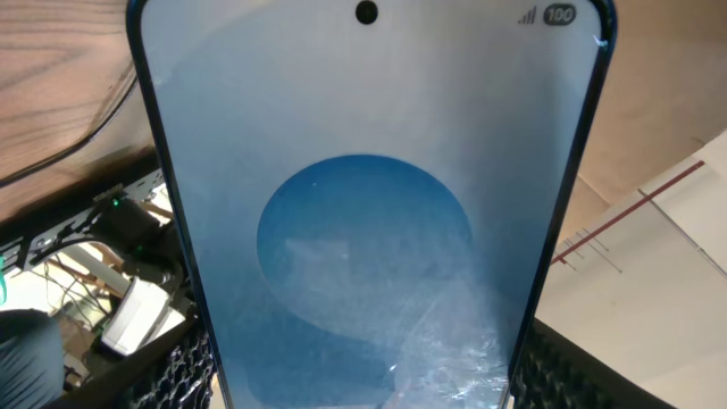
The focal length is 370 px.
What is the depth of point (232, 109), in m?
0.064
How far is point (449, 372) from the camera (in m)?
0.089
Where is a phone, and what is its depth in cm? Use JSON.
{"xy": [372, 124], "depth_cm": 6.4}
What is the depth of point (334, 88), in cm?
6.2
